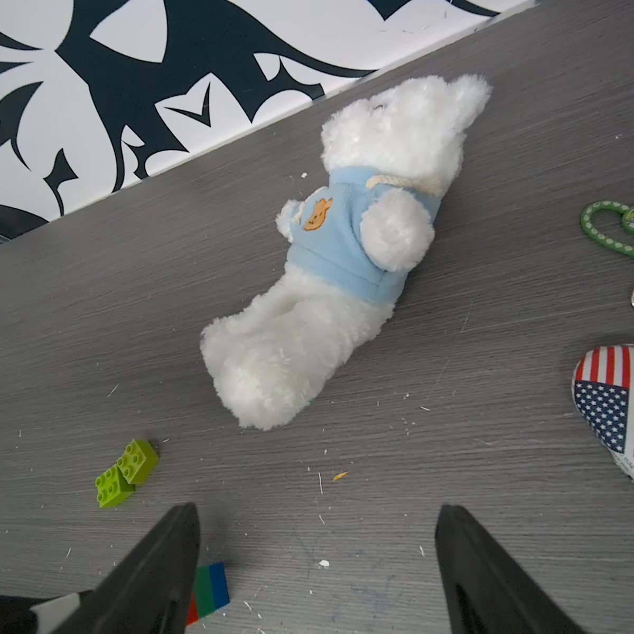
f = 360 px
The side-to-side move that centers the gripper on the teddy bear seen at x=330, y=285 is 0.3cm to the right.
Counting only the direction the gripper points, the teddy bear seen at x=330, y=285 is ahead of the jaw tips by 19.7cm.
